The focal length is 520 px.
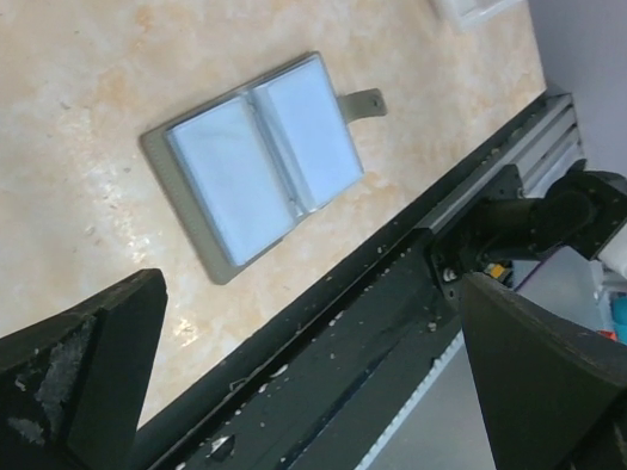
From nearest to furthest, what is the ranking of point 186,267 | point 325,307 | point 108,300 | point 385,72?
point 108,300 → point 186,267 → point 325,307 → point 385,72

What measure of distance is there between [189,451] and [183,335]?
0.237ft

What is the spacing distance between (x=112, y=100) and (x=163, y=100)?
30 millimetres

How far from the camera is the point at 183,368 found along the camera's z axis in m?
0.315

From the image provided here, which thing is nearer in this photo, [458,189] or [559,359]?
[559,359]

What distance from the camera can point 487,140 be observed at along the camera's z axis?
570mm

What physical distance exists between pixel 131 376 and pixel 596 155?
788mm

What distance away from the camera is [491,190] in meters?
0.552

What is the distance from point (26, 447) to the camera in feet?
0.261

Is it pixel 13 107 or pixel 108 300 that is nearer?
pixel 108 300

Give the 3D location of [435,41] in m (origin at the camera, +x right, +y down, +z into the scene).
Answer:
(0.118, -0.188, 0.495)

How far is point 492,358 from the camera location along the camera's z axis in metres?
0.123

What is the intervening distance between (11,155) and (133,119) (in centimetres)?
6.7

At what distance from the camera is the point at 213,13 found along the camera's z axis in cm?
32.4

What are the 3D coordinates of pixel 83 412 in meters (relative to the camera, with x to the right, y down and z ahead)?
(-0.044, 0.034, 0.098)

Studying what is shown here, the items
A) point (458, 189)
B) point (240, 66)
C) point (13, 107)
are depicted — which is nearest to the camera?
point (13, 107)

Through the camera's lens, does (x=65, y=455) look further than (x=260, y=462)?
No

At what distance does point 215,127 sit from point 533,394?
0.842 ft

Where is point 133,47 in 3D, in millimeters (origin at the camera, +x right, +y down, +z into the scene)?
(-103, -107, 289)

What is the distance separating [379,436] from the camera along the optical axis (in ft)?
1.425

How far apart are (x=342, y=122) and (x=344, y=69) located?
0.179 feet

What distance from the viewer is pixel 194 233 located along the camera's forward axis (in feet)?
1.028

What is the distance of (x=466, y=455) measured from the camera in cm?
52.6
